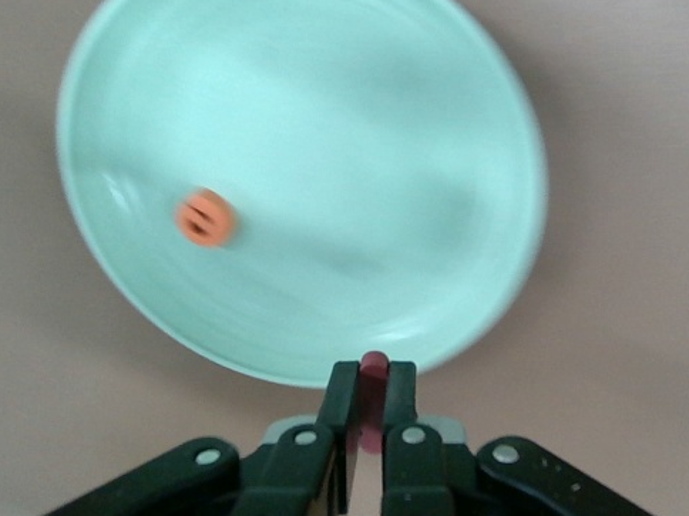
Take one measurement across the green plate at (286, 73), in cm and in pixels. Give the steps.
Real size ≈ 19.5 cm
Edges: (67, 194), (533, 119)
Size in the image = √((533 − 67)² + (194 − 119)²) = 472 px
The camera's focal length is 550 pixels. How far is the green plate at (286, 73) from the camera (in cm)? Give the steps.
Depth = focal length × real size ÷ size in the image = 550 × 19.5 ÷ 472 = 22.7 cm
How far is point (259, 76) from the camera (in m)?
0.227
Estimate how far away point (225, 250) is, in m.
0.258
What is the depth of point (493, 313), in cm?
23.9
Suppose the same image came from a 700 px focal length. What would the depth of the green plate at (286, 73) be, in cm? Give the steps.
Depth = focal length × real size ÷ size in the image = 700 × 19.5 ÷ 472 = 28.9 cm
